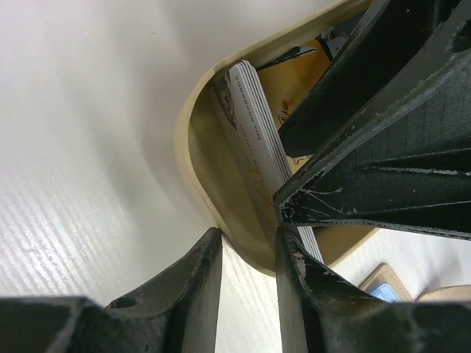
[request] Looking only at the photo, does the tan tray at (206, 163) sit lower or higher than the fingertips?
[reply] higher
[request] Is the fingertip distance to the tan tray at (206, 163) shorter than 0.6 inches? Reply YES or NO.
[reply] NO
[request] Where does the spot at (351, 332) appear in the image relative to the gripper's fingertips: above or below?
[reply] below
